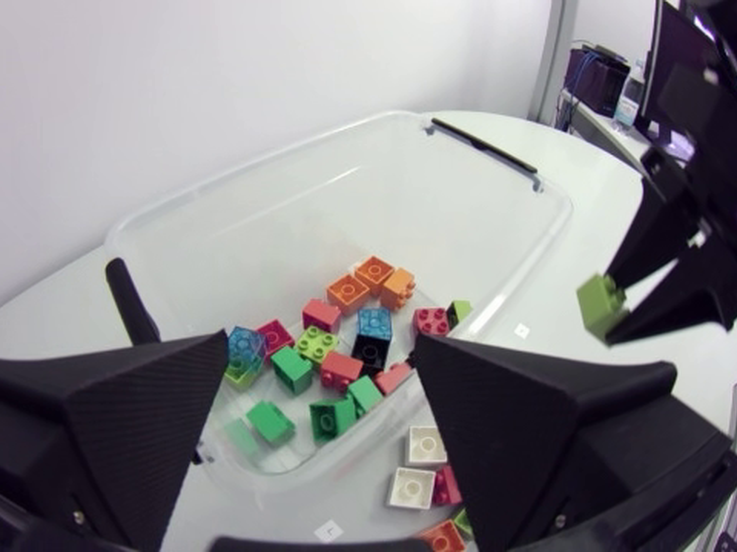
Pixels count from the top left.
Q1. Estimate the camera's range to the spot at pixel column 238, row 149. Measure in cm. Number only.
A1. 50.1

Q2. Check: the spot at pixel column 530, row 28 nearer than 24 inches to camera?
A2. No

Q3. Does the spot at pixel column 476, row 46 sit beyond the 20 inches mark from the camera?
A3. Yes

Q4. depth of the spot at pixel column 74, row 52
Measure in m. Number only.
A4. 0.227

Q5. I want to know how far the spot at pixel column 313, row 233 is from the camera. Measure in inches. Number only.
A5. 11.9

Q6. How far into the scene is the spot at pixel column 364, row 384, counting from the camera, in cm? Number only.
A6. 27.7

